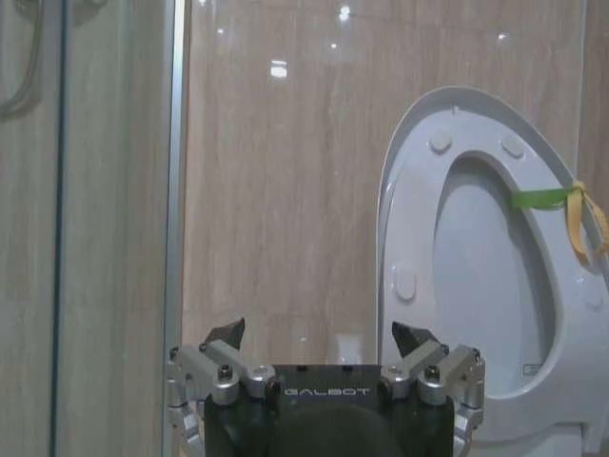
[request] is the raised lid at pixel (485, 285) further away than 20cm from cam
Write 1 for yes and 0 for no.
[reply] 1
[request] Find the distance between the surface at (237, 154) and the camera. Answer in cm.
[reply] 79.7cm
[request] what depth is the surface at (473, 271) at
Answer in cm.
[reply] 54.9cm
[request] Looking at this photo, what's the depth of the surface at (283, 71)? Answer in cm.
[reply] 81.0cm
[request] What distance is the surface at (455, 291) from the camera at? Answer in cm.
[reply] 54.2cm
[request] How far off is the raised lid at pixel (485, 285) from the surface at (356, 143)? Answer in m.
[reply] 0.414m
